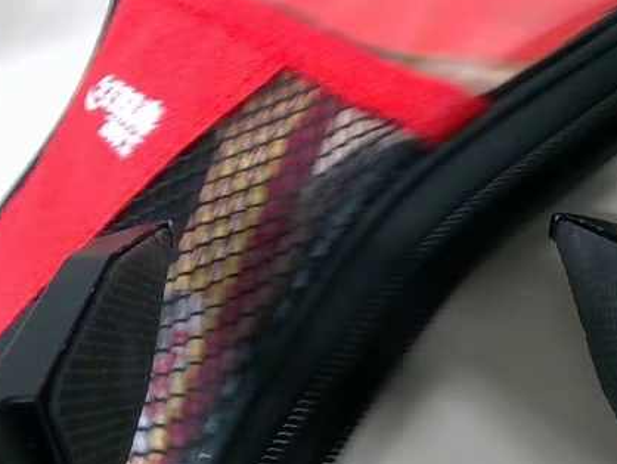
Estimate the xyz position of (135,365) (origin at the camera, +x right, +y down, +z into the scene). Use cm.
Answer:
(-2.4, 1.9, 8.3)

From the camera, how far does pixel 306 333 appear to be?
0.340 feet

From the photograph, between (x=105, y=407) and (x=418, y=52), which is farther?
(x=418, y=52)

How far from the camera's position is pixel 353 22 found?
0.122 metres

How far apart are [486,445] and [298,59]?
8.1 cm

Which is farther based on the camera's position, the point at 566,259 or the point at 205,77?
the point at 205,77

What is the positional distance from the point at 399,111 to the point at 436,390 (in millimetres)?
52

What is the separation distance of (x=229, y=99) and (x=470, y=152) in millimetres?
56

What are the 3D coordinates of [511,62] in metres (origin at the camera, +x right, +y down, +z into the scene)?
(0.036, -0.030, 0.101)

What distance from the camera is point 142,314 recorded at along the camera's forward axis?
0.087 m

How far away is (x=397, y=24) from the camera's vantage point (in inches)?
4.57

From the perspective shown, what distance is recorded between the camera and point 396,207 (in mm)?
99

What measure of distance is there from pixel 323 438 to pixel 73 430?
0.058 metres

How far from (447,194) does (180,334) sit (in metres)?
0.058

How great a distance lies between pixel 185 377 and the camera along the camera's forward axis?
0.112 m

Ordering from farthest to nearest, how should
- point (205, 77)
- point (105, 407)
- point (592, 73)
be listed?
point (205, 77) → point (592, 73) → point (105, 407)

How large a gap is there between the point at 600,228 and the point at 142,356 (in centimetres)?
7.1

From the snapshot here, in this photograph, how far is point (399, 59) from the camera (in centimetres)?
11.3

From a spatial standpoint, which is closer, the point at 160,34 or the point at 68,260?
the point at 68,260

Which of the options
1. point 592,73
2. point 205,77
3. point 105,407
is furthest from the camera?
point 205,77

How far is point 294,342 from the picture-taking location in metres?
0.104

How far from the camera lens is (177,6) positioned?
0.474 ft

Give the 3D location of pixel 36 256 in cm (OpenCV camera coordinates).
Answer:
(-6.9, 0.6, 14.7)
